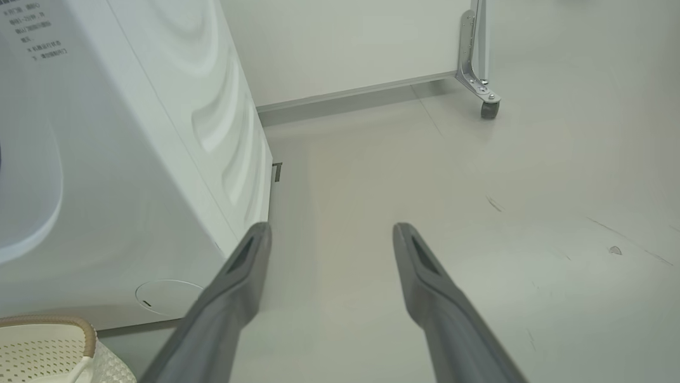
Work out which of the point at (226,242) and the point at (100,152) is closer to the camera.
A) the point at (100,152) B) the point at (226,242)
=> A
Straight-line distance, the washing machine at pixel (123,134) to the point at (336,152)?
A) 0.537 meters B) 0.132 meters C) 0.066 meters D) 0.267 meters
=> A
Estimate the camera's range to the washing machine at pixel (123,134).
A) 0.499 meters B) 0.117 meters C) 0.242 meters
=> C
